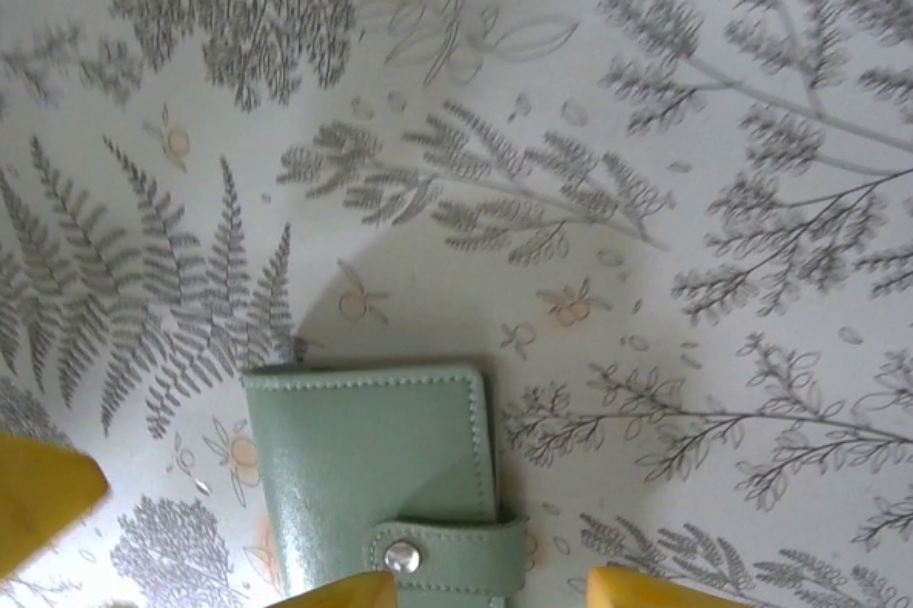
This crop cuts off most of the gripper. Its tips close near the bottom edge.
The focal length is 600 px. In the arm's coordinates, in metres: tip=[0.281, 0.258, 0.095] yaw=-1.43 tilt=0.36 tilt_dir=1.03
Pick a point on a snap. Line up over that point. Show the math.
Snap: pixel (402, 559)
Spot straight below the gripper: (570, 435)
Error right in the picture ≈ -0.042 m
Error up in the picture ≈ -0.031 m
Picture right, in the arm's axes = (cos(yaw), sin(yaw)) = (cos(-1.43), sin(-1.43)) = (0.140, -0.990)
Picture up, in the arm's axes = (-sin(yaw), cos(yaw)) = (0.990, 0.140)
Move = error right · picture right + error up · picture up = -0.042 · (0.140, -0.990) + (-0.031) · (0.990, 0.140) = (-0.037, 0.037) m
Goal = tip + move = (0.281, 0.258) + (-0.037, 0.037) = (0.244, 0.295) m
Length of the move = √((-0.037)² + 0.037²) = 0.052 m
Lined up before moving (within 0.02 m)? 0.052 ≥ 0.02, so no
